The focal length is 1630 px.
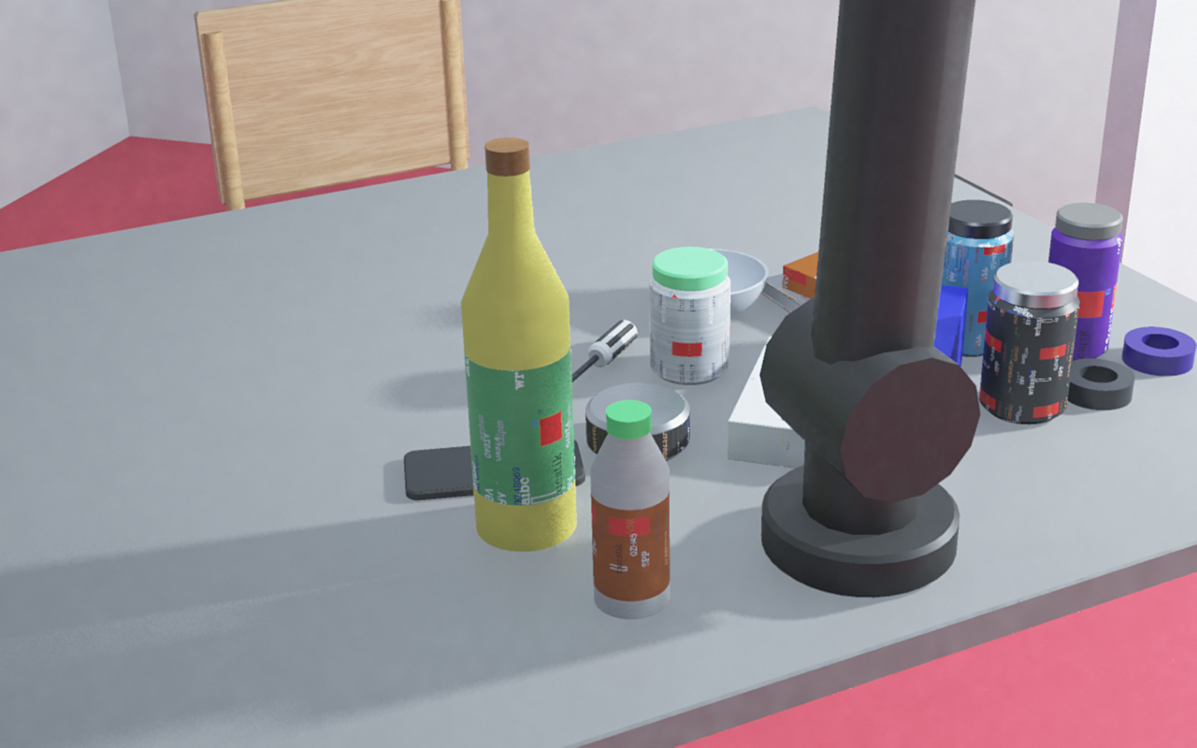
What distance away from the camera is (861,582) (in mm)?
1130

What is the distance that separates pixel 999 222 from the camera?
1.41 m

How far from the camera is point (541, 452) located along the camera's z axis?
1167 millimetres

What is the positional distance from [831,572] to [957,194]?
2.622 ft

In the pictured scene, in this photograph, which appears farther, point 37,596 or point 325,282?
point 325,282

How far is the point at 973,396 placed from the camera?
3.615ft

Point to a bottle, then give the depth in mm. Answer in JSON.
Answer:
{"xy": [518, 370], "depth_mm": 1133}

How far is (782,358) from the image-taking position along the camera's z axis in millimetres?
1144

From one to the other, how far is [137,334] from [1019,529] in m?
0.83

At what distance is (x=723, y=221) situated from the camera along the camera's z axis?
1.76 m

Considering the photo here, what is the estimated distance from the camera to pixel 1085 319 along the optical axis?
142.6 centimetres

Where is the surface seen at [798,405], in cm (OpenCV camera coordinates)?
(13.7, 2.2, 112.4)

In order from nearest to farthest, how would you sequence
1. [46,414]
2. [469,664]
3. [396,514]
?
[469,664], [396,514], [46,414]

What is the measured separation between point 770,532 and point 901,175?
285 millimetres

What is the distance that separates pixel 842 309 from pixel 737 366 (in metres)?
0.38

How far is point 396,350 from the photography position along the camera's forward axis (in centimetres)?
150.4

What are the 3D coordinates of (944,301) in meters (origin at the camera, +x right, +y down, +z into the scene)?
(0.295, -0.062, 1.396)

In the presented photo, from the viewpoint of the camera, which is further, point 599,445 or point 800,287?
point 800,287
